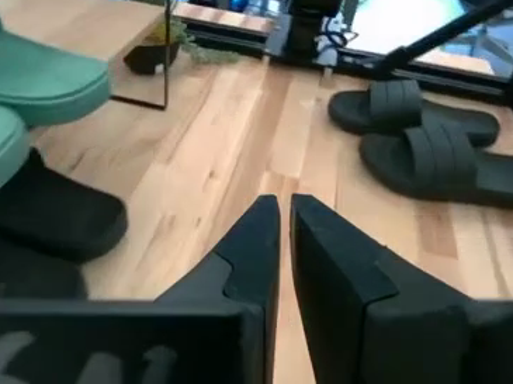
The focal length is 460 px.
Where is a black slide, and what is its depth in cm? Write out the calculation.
Position in the image: (426, 161)
Edges: (456, 201), (463, 133)
Apparent span = sqrt((463 - 456)**2 + (201 - 133)**2) = 68 px
Actual span ~ 8.2 cm
Distance from the camera = focal length * actual span / apparent span = 460 * 8.2 / 68 = 55.5 cm
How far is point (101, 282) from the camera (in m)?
0.408
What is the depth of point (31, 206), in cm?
43.7
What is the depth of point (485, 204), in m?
0.547
